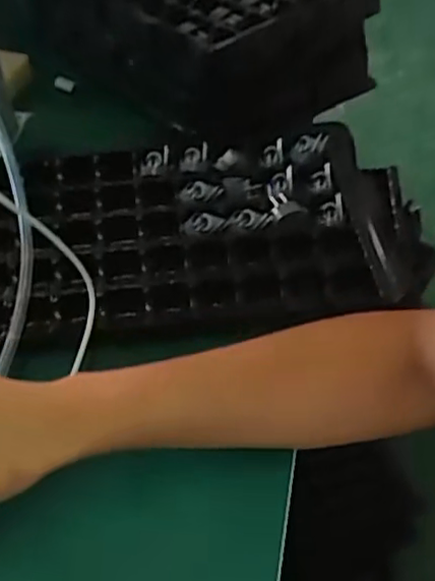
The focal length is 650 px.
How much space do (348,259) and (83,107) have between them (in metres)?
0.331

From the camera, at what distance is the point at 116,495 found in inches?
15.25

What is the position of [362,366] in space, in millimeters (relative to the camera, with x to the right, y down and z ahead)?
(87, 46, 395)

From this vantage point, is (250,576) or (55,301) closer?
(250,576)

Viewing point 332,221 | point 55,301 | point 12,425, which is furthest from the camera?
point 332,221

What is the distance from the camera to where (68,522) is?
0.377 metres

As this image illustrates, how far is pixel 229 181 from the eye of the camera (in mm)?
535

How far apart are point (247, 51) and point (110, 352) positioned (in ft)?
0.987

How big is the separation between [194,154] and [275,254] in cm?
12.3

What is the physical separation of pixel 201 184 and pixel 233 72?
0.155 m

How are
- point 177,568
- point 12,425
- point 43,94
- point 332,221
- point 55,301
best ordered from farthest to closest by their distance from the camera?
point 43,94
point 332,221
point 55,301
point 177,568
point 12,425

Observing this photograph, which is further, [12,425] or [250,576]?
[250,576]

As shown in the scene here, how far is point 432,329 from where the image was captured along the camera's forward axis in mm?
394

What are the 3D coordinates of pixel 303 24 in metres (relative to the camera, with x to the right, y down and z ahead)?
(0.073, -0.228, 0.584)

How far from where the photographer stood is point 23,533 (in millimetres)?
368

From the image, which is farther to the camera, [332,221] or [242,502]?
[332,221]

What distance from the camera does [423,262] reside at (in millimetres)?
1230

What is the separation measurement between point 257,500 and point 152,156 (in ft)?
0.962

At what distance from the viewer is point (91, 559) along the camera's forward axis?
374mm

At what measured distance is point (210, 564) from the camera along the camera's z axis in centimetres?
38.5

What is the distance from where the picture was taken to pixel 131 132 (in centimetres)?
63.5

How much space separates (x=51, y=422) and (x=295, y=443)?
0.152 meters

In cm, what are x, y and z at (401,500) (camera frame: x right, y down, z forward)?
(24.1, 27.4, 84.9)
